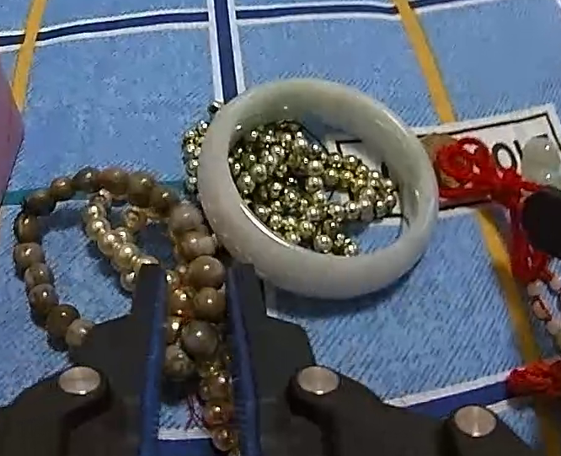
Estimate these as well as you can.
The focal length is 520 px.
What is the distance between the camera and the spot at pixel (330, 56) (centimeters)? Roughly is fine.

Around 19 centimeters

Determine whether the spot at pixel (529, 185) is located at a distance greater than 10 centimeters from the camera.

Yep

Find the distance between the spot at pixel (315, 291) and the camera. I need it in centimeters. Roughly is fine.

Around 13 centimeters

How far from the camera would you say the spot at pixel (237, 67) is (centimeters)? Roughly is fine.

Around 18 centimeters

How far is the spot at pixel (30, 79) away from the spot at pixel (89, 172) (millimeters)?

Around 60 millimeters

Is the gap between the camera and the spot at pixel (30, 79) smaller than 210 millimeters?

Yep

